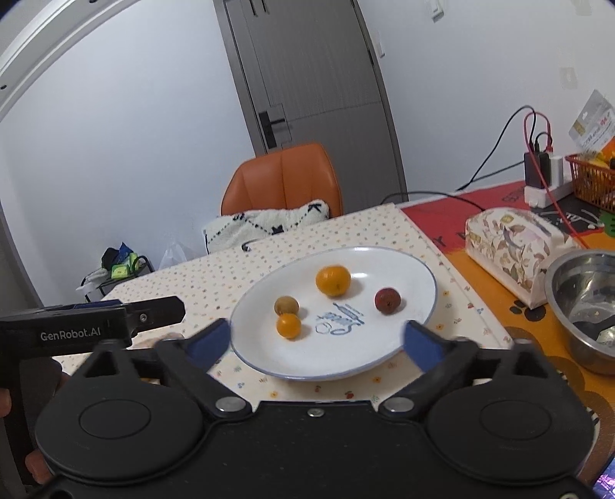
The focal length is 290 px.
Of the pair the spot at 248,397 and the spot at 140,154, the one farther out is the spot at 140,154.
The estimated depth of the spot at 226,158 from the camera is 170cm.
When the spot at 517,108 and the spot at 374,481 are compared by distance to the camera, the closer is the spot at 374,481.
